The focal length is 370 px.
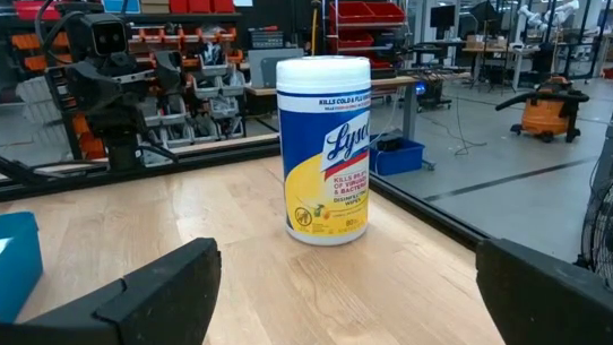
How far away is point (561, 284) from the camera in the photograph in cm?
7.0

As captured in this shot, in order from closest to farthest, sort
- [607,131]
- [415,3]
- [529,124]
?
[607,131]
[529,124]
[415,3]

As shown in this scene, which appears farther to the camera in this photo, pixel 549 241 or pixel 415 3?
pixel 415 3

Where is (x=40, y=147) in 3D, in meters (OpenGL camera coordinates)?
(-1.867, 0.173, -2.563)

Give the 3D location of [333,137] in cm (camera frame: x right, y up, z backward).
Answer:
(2.8, 3.7, -38.5)

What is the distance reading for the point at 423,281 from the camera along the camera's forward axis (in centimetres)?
36.3

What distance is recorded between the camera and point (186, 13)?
205.8 cm

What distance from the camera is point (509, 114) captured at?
4.45 meters

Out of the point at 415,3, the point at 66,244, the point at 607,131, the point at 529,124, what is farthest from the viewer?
the point at 415,3

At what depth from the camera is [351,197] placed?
16.30 inches

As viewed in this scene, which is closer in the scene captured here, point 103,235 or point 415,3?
point 103,235

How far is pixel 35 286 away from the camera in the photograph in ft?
1.26

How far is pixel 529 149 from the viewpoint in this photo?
3271 mm

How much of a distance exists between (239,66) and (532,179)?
2238 mm

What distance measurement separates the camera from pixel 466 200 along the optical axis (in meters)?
2.35

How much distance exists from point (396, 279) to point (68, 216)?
48.3 cm

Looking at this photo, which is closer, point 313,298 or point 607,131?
point 313,298

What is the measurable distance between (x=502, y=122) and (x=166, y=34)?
3705 millimetres

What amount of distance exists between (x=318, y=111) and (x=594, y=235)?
1.51 m

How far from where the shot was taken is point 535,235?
1.91 m

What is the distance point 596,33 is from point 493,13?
1.28 metres

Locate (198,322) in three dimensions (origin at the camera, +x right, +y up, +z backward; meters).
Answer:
(-0.026, -0.036, -0.087)

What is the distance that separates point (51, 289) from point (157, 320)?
401 millimetres
